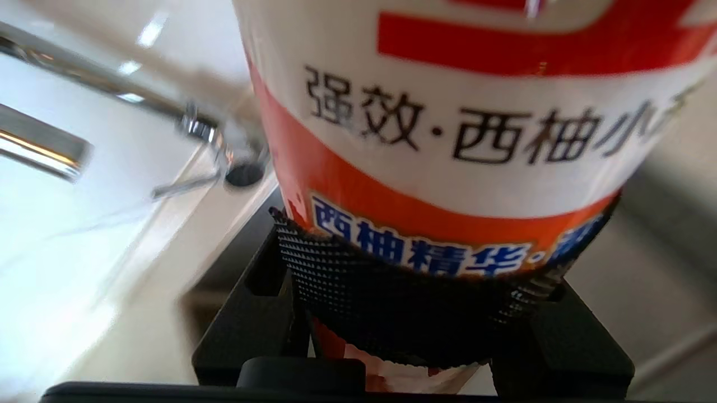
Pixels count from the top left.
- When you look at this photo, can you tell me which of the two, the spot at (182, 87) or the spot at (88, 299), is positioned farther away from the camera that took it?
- The spot at (88, 299), it's more distant.
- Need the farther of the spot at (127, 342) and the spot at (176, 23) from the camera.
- The spot at (127, 342), I'd say.
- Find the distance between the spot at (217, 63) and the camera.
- It's about 41.6 cm away.
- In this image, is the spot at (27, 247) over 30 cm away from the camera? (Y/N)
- Y.
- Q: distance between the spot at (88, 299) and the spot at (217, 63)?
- The distance is about 45.2 cm.
